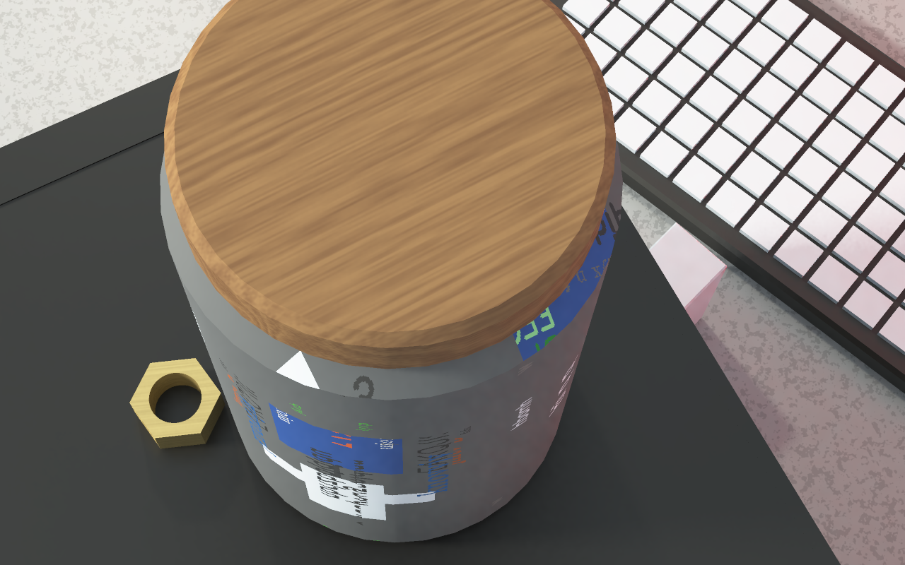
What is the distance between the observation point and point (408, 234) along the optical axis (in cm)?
26.2

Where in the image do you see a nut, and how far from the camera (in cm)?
[170,378], 39.6 cm

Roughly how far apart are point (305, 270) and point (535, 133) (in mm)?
45

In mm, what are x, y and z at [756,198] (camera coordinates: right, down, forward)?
(139, -38, 732)

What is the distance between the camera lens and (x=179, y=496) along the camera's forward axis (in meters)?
0.393

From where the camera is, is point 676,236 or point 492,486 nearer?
point 492,486

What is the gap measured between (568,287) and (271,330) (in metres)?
0.052

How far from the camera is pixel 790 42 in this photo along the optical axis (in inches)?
29.99

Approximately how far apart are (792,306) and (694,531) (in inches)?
13.72

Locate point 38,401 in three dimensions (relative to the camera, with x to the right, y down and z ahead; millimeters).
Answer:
(-103, 30, 400)

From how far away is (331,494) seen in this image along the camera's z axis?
34.7 cm

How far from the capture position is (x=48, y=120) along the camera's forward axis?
754 mm

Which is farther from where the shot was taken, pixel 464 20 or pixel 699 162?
pixel 699 162

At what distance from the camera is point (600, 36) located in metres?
0.760

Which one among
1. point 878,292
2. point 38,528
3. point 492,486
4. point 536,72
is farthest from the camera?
point 878,292

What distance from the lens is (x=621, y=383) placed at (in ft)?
1.330

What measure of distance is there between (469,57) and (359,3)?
2.2 centimetres

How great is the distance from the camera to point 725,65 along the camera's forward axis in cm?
75.3
